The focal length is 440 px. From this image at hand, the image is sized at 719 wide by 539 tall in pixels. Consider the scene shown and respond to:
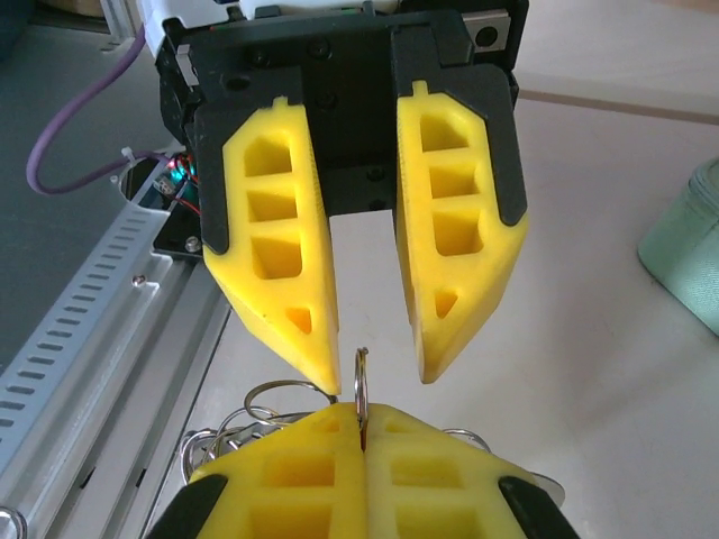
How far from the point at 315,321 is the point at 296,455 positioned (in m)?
0.028

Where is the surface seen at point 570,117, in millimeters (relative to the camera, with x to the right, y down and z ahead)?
(275, -197, 566)

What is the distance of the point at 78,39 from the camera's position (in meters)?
0.615

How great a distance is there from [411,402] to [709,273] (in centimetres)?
25.6

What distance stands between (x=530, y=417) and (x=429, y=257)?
0.250 m

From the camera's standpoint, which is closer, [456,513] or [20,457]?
[456,513]

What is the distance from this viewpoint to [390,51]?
11.4 centimetres

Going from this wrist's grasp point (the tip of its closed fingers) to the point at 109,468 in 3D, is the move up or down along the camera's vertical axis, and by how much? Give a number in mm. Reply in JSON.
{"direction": "down", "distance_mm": 85}

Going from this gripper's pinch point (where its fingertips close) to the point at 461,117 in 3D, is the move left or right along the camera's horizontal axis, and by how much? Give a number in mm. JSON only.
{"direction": "right", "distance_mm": 23}

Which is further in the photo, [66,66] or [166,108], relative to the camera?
[66,66]

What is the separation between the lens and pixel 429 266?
9.3cm

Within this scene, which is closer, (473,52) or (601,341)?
(473,52)

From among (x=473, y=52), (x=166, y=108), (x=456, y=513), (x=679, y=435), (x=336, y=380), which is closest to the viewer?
(x=456, y=513)

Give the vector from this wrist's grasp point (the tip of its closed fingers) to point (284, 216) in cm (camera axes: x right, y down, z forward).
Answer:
(-1.8, -4.6, 0.9)

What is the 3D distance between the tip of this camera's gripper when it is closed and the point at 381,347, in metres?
0.235

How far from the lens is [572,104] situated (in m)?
0.611

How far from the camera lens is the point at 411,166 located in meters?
0.099

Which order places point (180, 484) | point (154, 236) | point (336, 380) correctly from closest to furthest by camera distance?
point (336, 380)
point (180, 484)
point (154, 236)

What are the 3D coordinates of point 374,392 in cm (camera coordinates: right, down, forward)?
(1.2, 8.5, 30.4)

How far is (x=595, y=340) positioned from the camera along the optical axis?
342 millimetres

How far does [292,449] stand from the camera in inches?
2.82

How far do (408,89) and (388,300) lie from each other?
0.853 ft

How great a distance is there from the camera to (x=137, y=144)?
1.528 ft

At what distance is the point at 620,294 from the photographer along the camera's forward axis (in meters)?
0.375

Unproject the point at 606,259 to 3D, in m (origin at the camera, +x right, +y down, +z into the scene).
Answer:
(0.228, -0.009, 0.401)

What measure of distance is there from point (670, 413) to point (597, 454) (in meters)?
0.069

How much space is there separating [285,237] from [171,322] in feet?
0.875
